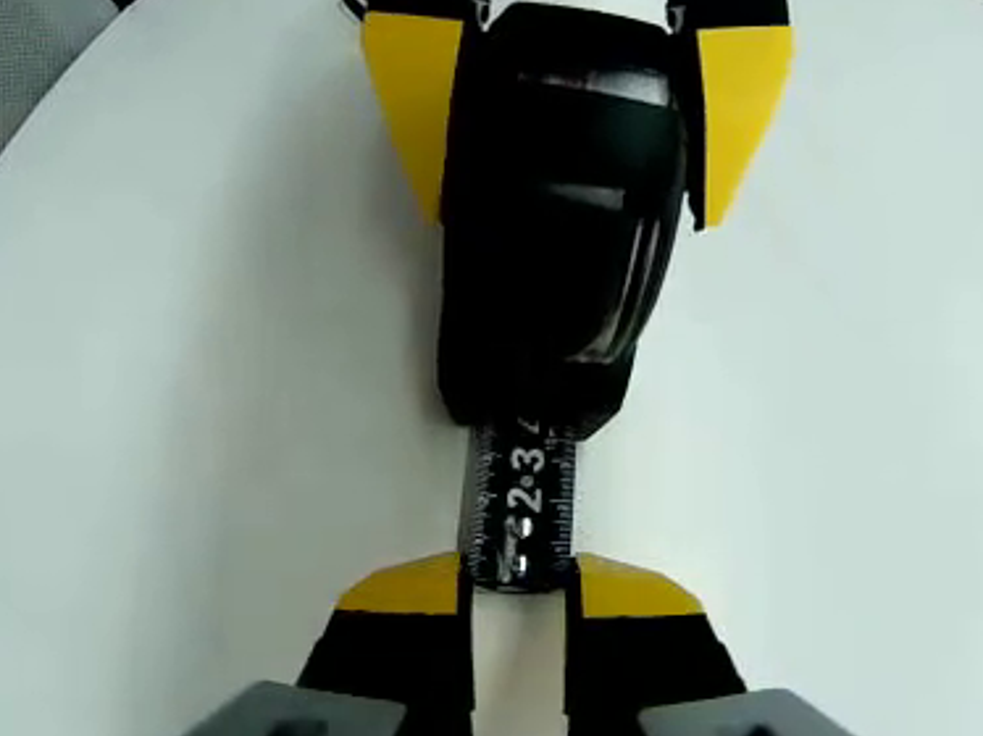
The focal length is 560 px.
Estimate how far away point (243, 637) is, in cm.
11.0
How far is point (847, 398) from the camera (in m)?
0.156
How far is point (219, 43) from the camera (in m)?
0.243
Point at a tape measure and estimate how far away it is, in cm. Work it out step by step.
Position in the image: (521, 474)
Edges: (466, 504), (571, 509)
Size in pixels = sqrt((571 - 466)^2 + (509 - 504)^2) = 105 px
Real size: about 2.4 cm
Distance from the camera = focal length * real size / size in pixels = 560 * 2.4 / 105 = 12.8 cm
